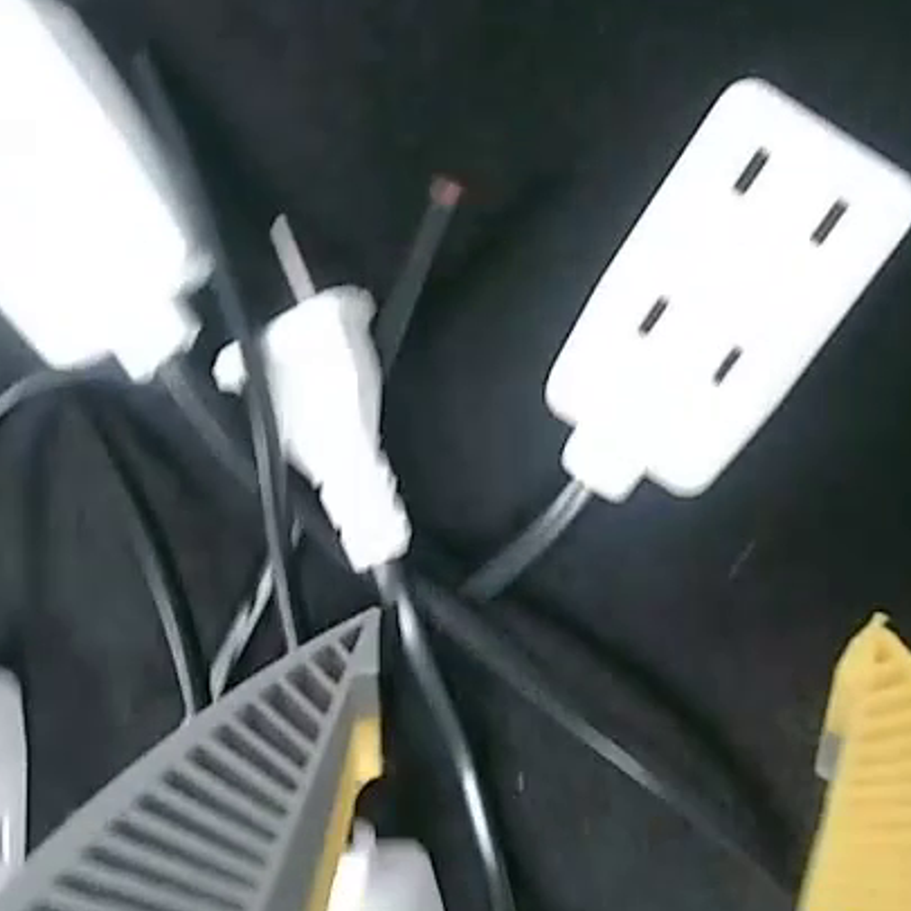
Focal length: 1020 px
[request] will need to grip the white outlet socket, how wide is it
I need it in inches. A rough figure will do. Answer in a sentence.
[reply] From the image, the width of the white outlet socket is estimated at 1 inch.
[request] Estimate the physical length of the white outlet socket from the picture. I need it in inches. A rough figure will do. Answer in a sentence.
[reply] Based on the photo, the length of the white outlet socket is estimated at 2 inches.
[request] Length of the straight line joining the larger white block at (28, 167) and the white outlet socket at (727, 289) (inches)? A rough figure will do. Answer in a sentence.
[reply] The estimated distance from the white outlet socket to the larger white block is 4 inches.
